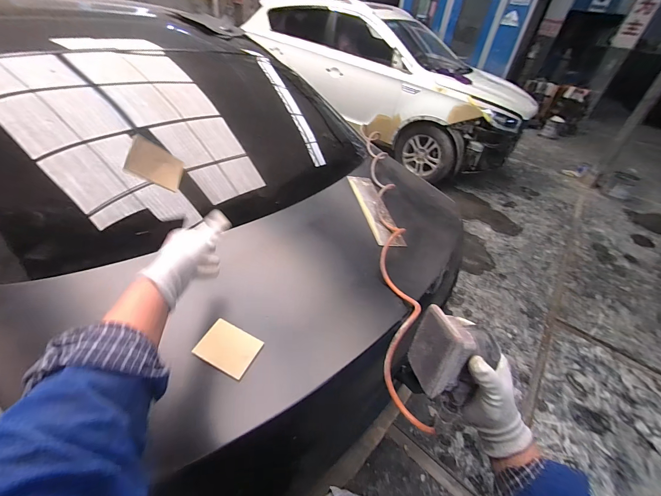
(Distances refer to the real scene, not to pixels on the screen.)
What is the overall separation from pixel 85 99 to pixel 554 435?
11.605ft

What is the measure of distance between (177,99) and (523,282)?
306.2 centimetres

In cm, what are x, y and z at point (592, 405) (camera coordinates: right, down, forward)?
(134.0, 80.6, 149.9)

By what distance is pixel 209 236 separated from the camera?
43.8cm

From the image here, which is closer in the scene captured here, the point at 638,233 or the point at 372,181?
the point at 372,181

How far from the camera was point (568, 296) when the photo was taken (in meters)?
2.067

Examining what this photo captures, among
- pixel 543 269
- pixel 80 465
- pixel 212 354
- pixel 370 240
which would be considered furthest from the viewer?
pixel 543 269

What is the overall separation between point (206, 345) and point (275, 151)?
232.5 cm

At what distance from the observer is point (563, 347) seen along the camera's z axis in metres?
1.837

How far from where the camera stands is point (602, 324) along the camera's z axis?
1.943m

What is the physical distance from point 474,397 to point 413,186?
85.6 cm

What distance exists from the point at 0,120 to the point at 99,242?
0.700 meters

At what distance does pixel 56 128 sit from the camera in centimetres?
162.5

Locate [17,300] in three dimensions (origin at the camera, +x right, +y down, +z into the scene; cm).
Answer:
(-58.2, 9.7, 54.7)

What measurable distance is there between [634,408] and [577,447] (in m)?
0.474

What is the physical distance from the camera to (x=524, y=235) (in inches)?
93.38

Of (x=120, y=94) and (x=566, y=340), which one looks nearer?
(x=566, y=340)

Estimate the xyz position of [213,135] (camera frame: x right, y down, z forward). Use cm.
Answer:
(-91.4, -87.5, 228.7)

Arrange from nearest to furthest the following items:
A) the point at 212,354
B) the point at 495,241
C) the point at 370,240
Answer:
the point at 212,354 < the point at 370,240 < the point at 495,241

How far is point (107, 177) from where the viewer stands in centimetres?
163.1

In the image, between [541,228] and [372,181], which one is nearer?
[372,181]

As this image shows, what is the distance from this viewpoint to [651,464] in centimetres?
118.3

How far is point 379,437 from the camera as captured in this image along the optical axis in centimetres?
94.2
